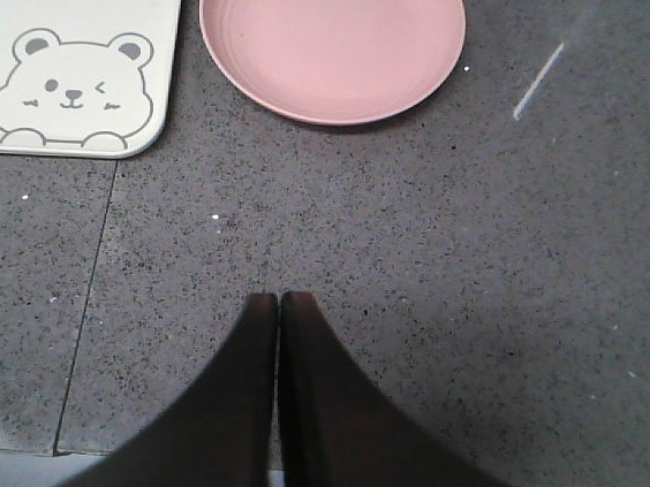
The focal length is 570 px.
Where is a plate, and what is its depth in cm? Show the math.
Position in the image: (339, 29)
Endpoints: (202, 29), (465, 29)
Apparent span = 465 - 202 = 263 px
True span ≈ 19.3 cm
Depth = focal length × true span / apparent span = 570 × 19.3 / 263 = 41.8 cm
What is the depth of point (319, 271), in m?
0.374
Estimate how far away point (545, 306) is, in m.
0.370
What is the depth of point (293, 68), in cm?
43.1
